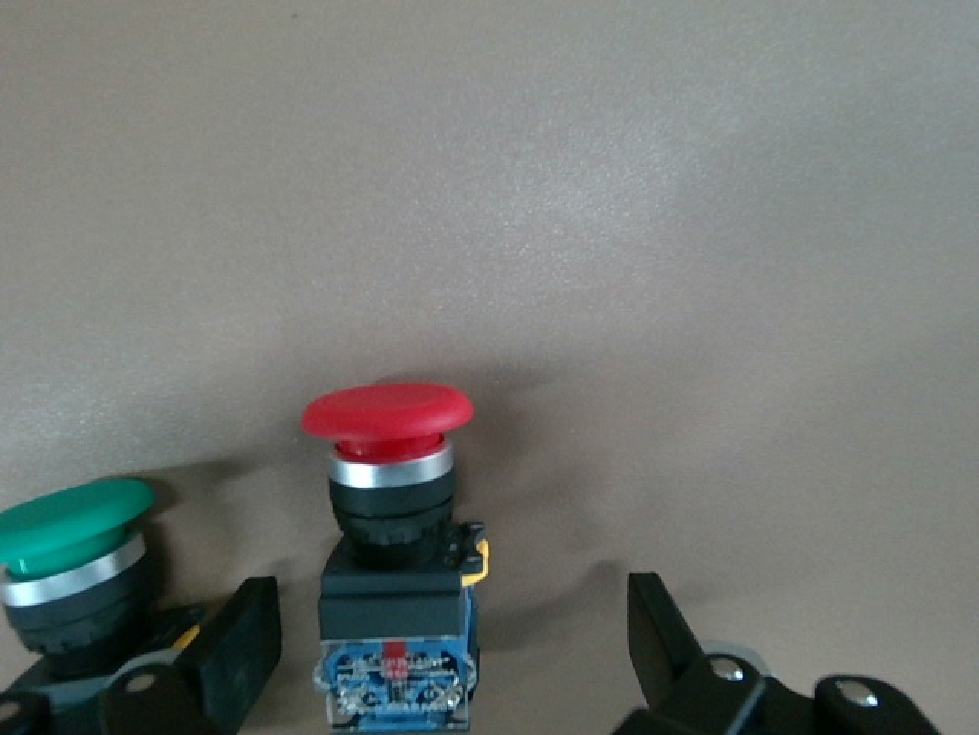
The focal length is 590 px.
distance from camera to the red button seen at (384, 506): 5.2 inches
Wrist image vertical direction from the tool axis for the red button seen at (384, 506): up
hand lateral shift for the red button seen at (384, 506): 0.5 inches left
